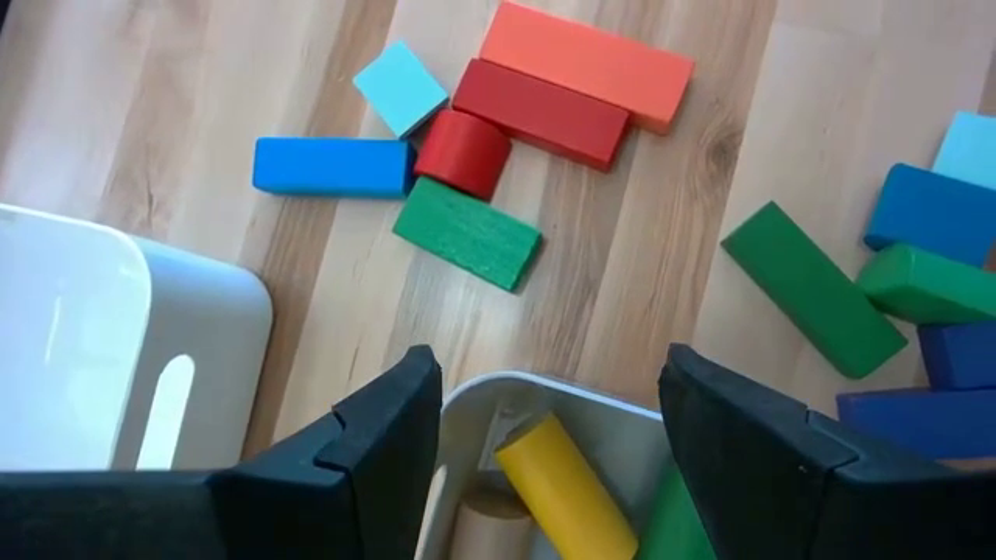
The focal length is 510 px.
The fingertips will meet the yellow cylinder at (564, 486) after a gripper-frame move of 0.01 meters to the right, 0.08 meters down and 0.06 meters forward.
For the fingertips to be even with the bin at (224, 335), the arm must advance 0.09 meters.
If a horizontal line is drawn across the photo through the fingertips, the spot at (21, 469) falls below it.
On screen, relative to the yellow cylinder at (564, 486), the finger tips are higher.
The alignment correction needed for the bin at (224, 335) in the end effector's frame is 0.12 meters to the left and 0.03 meters down.
